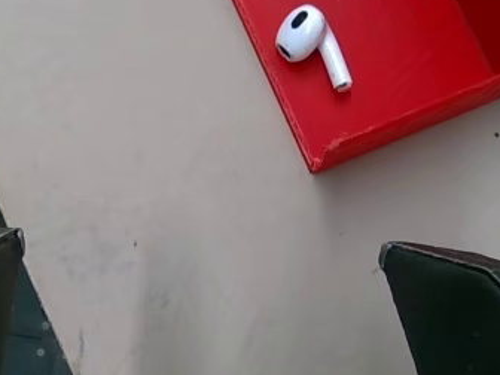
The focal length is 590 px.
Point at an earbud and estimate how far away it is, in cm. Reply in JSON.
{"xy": [307, 33], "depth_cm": 18.4}
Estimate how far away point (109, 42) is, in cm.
20.2
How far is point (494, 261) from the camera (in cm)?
8.0
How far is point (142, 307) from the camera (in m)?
0.181
